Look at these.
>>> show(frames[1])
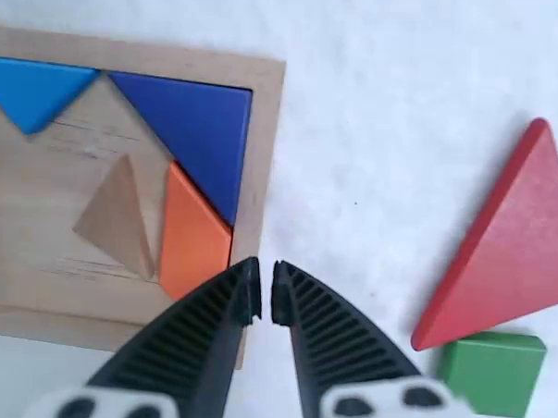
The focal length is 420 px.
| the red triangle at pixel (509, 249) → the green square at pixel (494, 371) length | 51 millimetres |
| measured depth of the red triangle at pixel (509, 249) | 147 millimetres |
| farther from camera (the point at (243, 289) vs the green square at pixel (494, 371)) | The green square at pixel (494, 371) |
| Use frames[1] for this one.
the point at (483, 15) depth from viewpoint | 131 millimetres |
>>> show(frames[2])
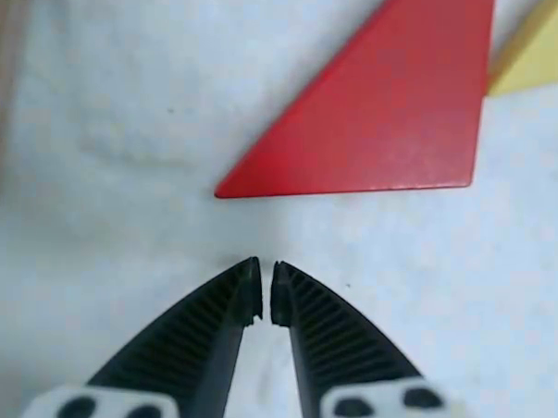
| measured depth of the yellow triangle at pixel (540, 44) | 101 millimetres |
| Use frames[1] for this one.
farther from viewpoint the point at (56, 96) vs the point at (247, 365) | The point at (247, 365) |
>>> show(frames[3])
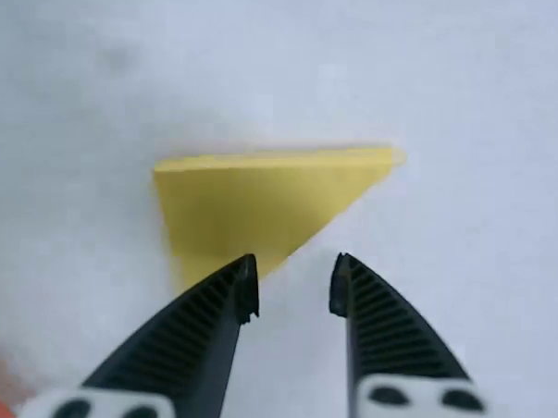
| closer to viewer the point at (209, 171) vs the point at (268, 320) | The point at (209, 171) |
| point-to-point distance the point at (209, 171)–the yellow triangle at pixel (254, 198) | 16 millimetres |
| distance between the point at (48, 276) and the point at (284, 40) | 119 millimetres |
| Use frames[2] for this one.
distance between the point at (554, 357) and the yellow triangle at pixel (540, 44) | 104 millimetres |
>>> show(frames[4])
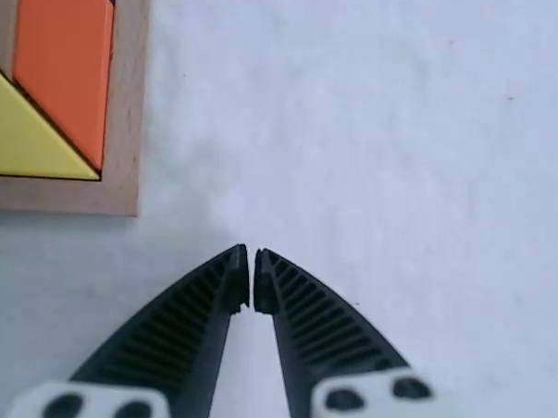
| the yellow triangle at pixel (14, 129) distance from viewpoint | 119 millimetres |
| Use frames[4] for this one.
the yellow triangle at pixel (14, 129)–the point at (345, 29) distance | 110 millimetres |
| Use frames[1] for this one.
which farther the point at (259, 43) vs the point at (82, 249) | The point at (82, 249) |
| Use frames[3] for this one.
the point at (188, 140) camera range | 123 millimetres |
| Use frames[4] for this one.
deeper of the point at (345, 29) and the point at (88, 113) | The point at (345, 29) |
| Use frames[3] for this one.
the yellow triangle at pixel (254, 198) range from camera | 129 millimetres |
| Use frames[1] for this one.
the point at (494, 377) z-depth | 162 millimetres |
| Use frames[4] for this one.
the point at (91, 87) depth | 124 millimetres |
